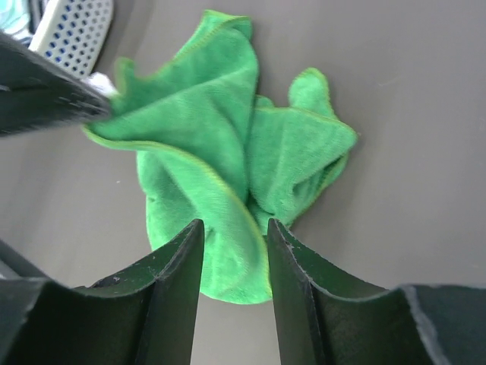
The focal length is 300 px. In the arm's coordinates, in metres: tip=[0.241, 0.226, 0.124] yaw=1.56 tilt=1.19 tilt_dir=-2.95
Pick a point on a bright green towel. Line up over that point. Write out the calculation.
Bright green towel: at (226, 159)
Going straight down, the gripper lands at: (295, 242)
Error right in the image ≈ -0.034 m
Error up in the image ≈ 0.058 m
Image right, in the arm's axes = (cos(yaw), sin(yaw)) = (cos(1.56), sin(1.56)) = (0.011, 1.000)
Image up, in the arm's axes = (-sin(yaw), cos(yaw)) = (-1.000, 0.011)
Move = error right · image right + error up · image up = -0.034 · (0.011, 1.000) + 0.058 · (-1.000, 0.011) = (-0.058, -0.033) m
Goal = tip + move = (0.241, 0.226) + (-0.058, -0.033) = (0.183, 0.193) m
Length of the move = √((-0.058)² + (-0.033)²) = 0.067 m
Already lined up (within 0.02 m)? 0.067 ≥ 0.02, so no
